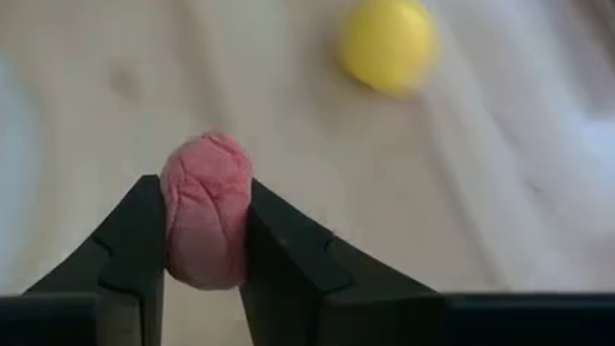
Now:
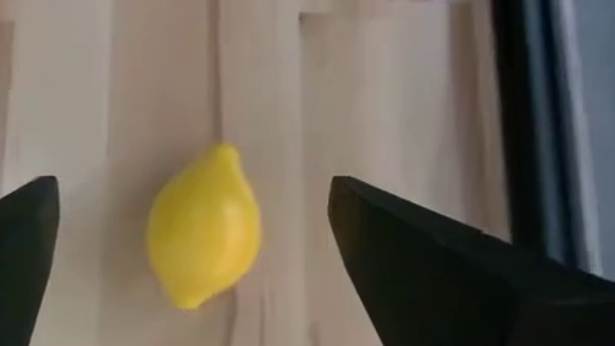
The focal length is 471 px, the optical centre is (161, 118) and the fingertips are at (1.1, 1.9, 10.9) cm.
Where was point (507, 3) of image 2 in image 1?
out of view
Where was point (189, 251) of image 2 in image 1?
[384, 37]
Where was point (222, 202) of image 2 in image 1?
[398, 7]
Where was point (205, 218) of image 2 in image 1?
[387, 17]
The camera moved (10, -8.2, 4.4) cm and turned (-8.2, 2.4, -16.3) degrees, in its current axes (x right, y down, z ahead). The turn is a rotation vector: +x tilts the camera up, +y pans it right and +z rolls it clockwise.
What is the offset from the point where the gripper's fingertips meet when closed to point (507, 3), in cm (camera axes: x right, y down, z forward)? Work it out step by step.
In image 1: out of view, so can't triangulate
Depth by eye ≈ 22.4 cm
Right of the camera ≈ 16.7 cm
Down from the camera ≈ -5.5 cm
From the fingertips = (right, down, depth) - fingertips = (16.7, -5.5, 22.4) - (1.1, 1.9, 10.9) = (15.6, -7.4, 11.5) cm
Between the fingers? no
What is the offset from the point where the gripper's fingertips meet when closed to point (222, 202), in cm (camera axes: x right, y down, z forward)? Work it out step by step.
In image 1: (398, 7)
Lens distortion: small
Corrected for the turn = (398, 7) rotated by (8.2, -2.4, 16.3) degrees = (413, 8)
Parallax in y = 8 - 202 = -194 px
Pixels from centre = 8 - 118 = -110 px
Depth = (focal length * move down - pixels from centre * move ahead) / parallax = (471 * (-8.2) - (-110) * 4.4) / (-194) = (-3862.2 - (-484)) / (-194) = -3378.2 / (-194) = 17.4 cm
Right of the camera = (x - centre x) * depth / focal length = (222 - 161) * 17.4 / 471 = 2.3 cm
Down from the camera = (y - centre y) * depth / focal length = (202 - 118) * 17.4 / 471 = 3.1 cm
From the fingertips = (right, down, depth) - fingertips = (2.3, 3.1, 17.4) - (1.1, 1.9, 10.9) = (1.2, 1.2, 6.5) cm
Between the fingers? no
